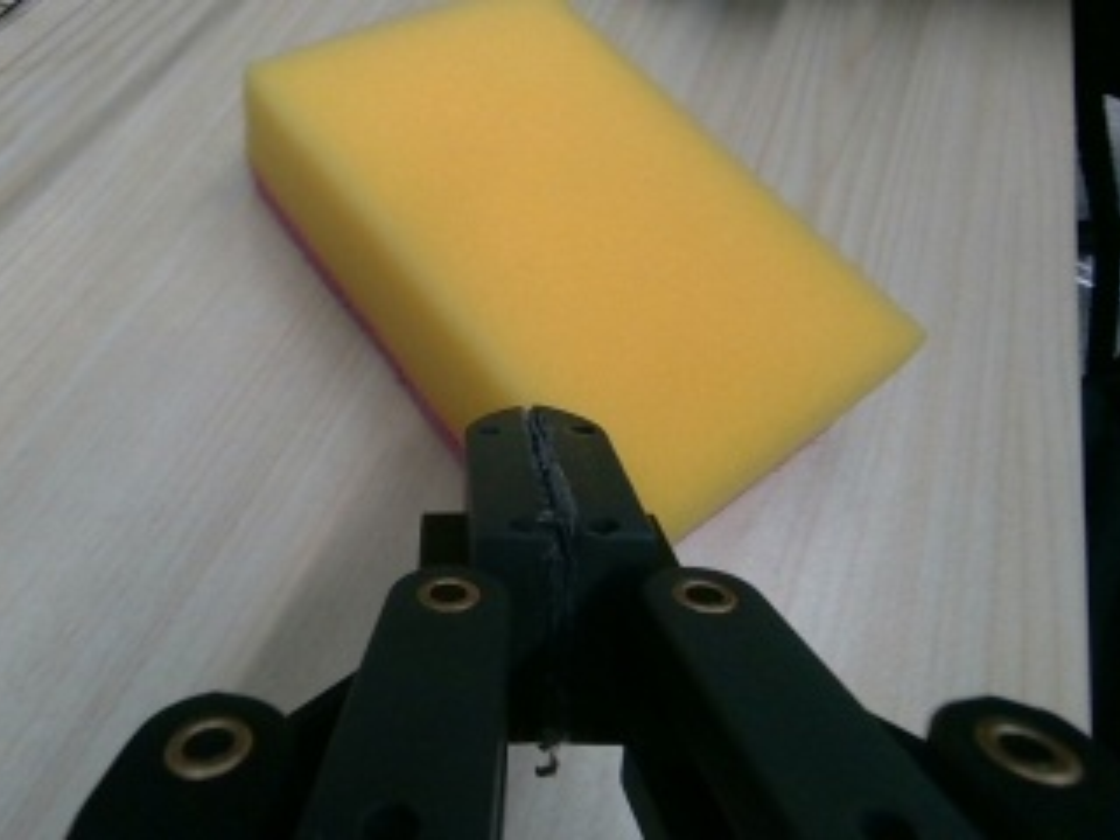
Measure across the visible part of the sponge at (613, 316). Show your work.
True span ≈ 11.6 cm
Edges: (317, 46), (774, 464)
Apparent span = √((774 − 317)² + (464 − 46)²) = 619 px
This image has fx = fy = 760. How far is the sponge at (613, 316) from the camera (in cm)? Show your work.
Depth = focal length × true span ÷ apparent span = 760 × 11.6 ÷ 619 = 14.2 cm
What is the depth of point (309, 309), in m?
0.151
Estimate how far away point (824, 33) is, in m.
0.222
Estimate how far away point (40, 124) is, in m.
0.161
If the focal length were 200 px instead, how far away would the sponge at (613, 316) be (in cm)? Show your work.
Depth = focal length × true span ÷ apparent span = 200 × 11.6 ÷ 619 = 3.7 cm
